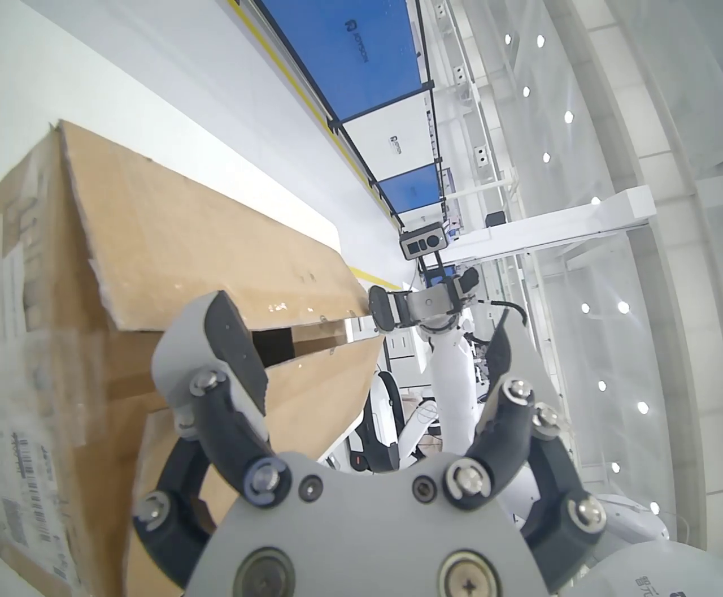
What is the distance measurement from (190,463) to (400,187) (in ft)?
15.213

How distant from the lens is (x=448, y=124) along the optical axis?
18.368 feet

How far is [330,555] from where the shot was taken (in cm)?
4.7

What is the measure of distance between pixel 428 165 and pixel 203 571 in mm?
4309

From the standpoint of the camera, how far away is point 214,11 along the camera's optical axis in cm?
139.6

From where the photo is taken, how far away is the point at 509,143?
18.920 ft

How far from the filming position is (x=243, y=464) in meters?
0.063

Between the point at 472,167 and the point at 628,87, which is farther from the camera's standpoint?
the point at 472,167

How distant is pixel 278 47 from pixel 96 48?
1714 mm

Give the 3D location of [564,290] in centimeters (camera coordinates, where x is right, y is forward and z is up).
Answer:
(448.4, 607.2, 18.7)

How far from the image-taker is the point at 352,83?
96.48 inches

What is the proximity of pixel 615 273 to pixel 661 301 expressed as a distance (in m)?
0.906

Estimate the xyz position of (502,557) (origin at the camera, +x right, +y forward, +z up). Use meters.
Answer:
(0.024, 0.046, -0.048)

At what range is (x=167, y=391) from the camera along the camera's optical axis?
78mm

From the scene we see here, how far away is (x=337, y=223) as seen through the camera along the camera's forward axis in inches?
104.23

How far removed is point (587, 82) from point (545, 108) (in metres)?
0.957

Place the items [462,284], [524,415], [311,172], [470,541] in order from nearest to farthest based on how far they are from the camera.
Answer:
[470,541], [524,415], [462,284], [311,172]

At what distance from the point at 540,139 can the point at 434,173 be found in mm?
3418

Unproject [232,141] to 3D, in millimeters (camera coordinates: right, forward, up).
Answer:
(-733, 1408, 845)

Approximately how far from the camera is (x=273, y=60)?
1935 millimetres

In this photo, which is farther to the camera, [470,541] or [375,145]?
[375,145]

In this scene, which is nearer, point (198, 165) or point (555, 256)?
point (198, 165)

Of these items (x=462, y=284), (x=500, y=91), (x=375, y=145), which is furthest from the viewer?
(x=500, y=91)
